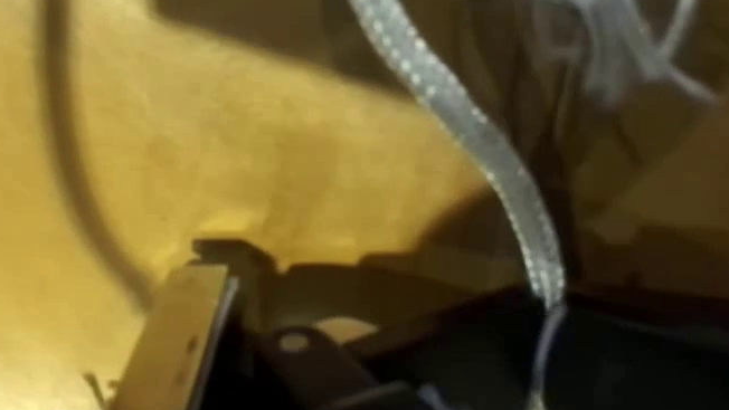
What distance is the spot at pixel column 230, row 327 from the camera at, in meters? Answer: I'd estimate 0.122 m.
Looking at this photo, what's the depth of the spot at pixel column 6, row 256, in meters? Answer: Roughly 0.147 m.
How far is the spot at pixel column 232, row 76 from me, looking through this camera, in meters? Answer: Depth: 0.135 m.
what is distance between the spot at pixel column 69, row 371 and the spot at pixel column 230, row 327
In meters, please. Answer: Straight line: 0.050 m.
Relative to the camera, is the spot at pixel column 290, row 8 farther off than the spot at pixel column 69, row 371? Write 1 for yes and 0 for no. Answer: 0
